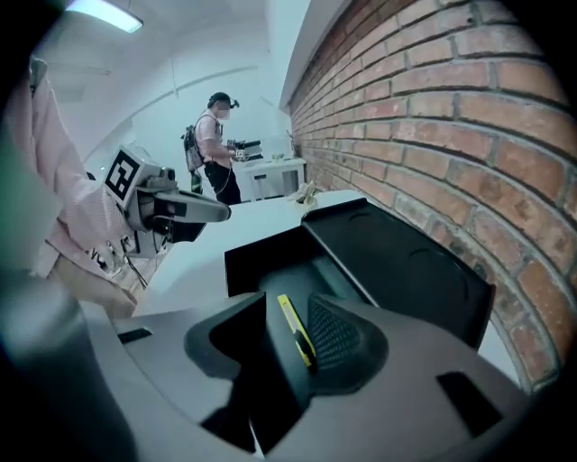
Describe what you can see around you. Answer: A gripper reaches over a black case with its lid open on a white table, with a yellow-and-black utility knife between the fingers. A brick wall runs along the right, and another gripper with a black-and-white square marker is on the left. In the background, a person wearing a cap and a backpack stands near another white table.
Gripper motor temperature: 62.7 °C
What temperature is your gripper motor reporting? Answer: My gripper motor is reporting 62.7 °C.
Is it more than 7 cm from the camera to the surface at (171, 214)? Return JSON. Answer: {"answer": true}
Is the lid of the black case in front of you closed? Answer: No, the lid is open.
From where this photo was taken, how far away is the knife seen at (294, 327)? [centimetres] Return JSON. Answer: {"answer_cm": 13.6}
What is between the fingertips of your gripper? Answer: A yellow-and-black utility knife
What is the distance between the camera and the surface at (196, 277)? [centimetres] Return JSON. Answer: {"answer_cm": 22.1}
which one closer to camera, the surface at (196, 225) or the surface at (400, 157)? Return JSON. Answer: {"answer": "surface at (196, 225)"}
